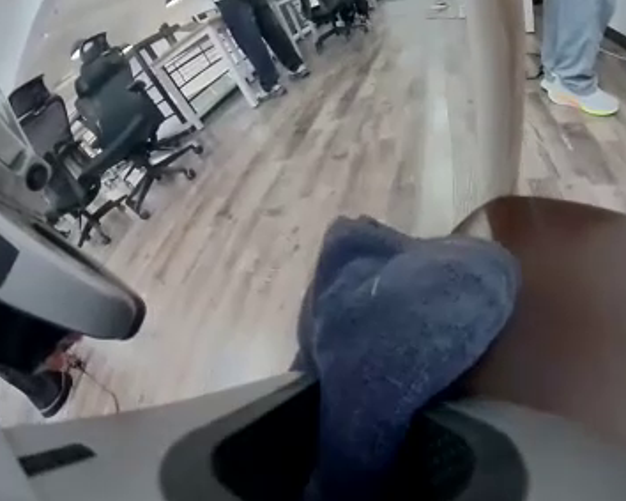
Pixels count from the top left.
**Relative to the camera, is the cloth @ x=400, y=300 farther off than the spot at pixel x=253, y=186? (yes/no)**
no

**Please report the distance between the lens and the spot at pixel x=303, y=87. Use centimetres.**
186.6 cm

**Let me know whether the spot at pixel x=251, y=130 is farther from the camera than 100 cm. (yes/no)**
yes

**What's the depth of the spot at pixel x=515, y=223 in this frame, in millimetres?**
125 mm

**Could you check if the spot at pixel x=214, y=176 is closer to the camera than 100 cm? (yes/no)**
no

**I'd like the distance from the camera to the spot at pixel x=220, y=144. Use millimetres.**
1815 mm

